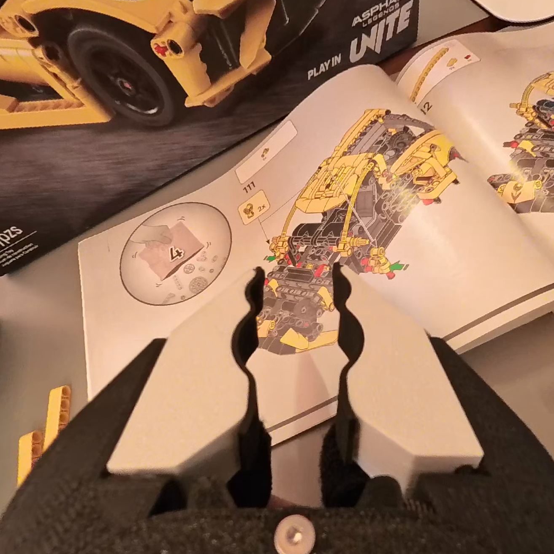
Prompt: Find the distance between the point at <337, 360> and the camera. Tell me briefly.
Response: 17.7 cm.

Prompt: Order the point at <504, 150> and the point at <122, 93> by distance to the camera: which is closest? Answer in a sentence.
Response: The point at <504, 150> sits closer.

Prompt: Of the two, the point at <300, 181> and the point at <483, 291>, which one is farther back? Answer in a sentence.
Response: I think the point at <300, 181>.

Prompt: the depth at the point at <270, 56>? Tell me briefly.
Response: Around 24.8 cm.

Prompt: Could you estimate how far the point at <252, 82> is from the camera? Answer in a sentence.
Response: That's 25.6 cm.

